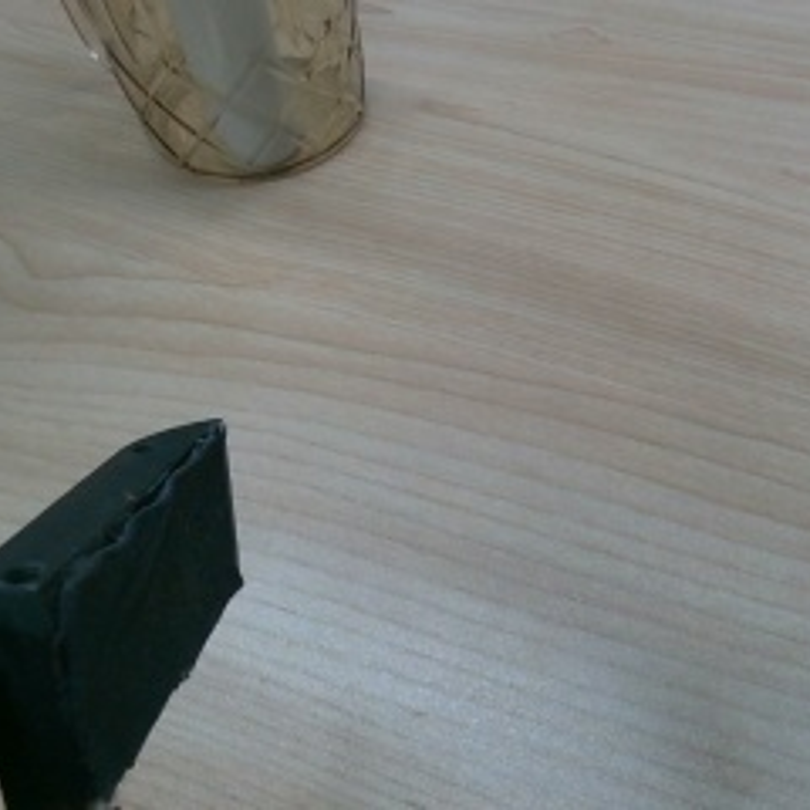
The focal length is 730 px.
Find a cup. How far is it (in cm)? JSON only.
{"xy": [234, 69], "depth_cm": 19.7}
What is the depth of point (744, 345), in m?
0.181
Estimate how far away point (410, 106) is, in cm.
24.2
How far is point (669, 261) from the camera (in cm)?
19.8
